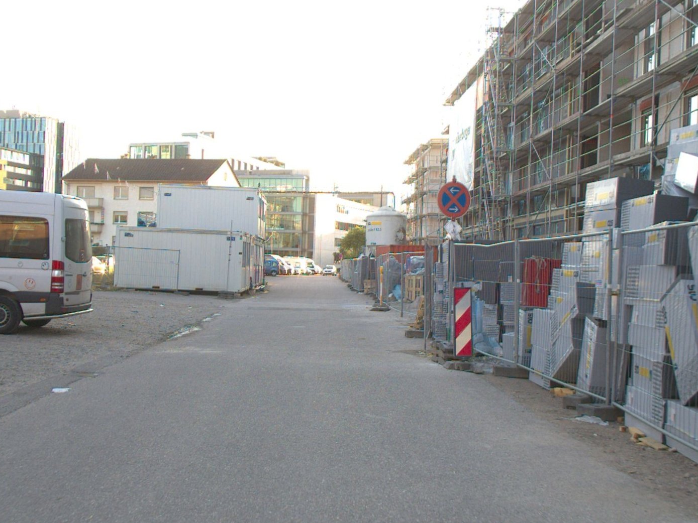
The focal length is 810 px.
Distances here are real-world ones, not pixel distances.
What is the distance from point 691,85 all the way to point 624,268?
1560cm

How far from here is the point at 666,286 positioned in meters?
7.97

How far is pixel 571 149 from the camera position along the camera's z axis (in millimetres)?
32487

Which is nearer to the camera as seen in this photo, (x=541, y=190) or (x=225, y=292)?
(x=541, y=190)

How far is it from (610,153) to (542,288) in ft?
51.8

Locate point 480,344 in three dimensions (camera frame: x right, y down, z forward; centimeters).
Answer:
(232, 140, 1443)

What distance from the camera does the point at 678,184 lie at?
10.5m

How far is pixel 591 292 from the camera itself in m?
10.1

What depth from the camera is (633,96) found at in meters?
25.2

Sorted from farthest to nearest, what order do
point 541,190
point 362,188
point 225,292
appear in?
1. point 362,188
2. point 225,292
3. point 541,190

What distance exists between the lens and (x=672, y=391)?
7.56 meters

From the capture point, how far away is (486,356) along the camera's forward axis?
14.3 metres

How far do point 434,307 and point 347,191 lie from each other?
39.7 m

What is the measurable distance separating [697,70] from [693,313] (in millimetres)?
14576

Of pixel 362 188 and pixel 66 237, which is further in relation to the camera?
pixel 362 188

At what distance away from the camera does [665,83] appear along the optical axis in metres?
23.2

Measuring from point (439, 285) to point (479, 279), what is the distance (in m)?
1.38

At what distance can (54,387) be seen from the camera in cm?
1012

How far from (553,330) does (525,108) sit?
2884 cm

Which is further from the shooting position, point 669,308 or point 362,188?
point 362,188

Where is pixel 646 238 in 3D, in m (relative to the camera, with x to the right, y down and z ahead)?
(3.32, -0.25, 9.16)

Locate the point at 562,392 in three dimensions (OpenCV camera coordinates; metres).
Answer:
(2.73, 1.60, 10.46)

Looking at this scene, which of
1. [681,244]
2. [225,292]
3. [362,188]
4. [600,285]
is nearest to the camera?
[681,244]
